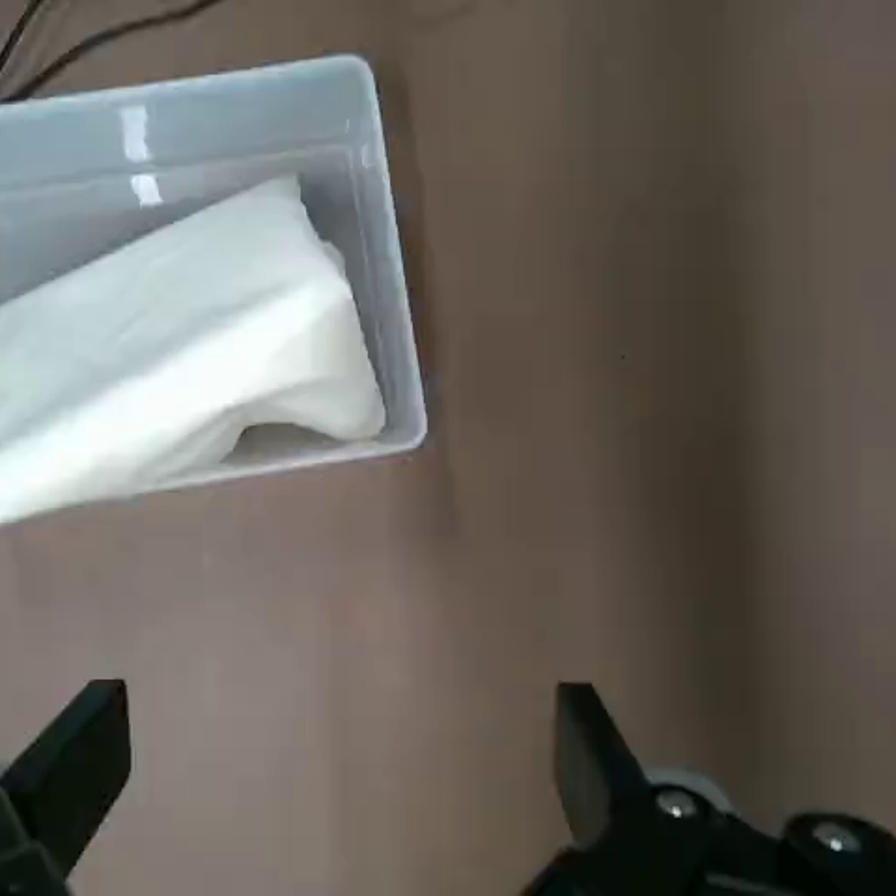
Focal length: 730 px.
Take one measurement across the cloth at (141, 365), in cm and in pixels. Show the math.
Actual span ~ 14.5 cm
Opposite edges: (114, 253), (169, 481)
Span in the image = sqrt((169 - 114)**2 + (481 - 253)**2) = 235 px
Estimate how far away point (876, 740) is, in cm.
57.1
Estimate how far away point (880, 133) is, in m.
0.552
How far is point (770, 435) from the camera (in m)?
0.556
